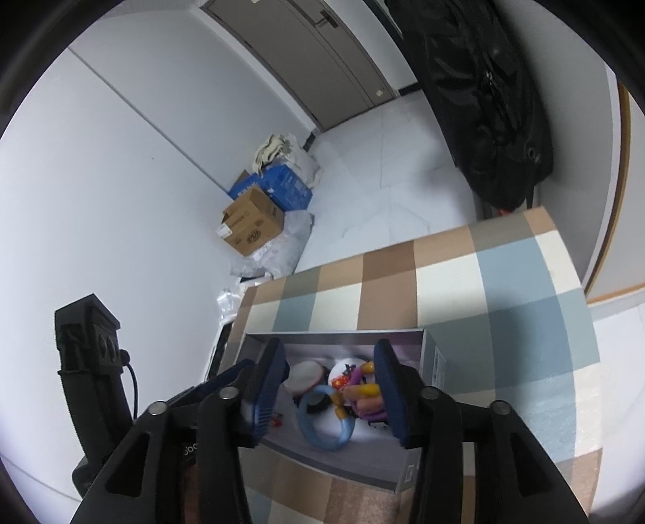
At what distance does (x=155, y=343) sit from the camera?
820 millimetres

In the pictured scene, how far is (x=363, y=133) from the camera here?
1.643 meters

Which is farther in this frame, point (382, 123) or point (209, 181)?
point (382, 123)

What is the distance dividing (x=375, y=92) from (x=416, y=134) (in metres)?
1.016

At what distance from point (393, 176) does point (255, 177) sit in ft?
2.293

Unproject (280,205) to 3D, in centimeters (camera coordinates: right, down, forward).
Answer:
(-26.3, -40.0, 127.0)

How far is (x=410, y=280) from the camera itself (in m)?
0.237

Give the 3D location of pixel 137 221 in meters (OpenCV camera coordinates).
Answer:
(-0.838, -0.257, 0.821)

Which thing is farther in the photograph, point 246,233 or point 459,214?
point 246,233

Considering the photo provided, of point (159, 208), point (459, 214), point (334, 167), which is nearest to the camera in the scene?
point (459, 214)

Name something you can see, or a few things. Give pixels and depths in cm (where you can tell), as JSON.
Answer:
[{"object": "white case", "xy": [307, 374], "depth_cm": 22.2}, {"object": "blue bangle", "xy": [325, 421]}]

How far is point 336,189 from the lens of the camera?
53.03 inches

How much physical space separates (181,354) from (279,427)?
0.927 m

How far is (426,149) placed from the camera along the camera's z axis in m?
1.081

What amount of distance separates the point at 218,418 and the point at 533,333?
20.0 centimetres

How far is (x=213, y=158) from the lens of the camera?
3.969 ft

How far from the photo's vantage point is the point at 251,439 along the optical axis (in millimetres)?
61

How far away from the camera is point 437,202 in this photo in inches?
33.67
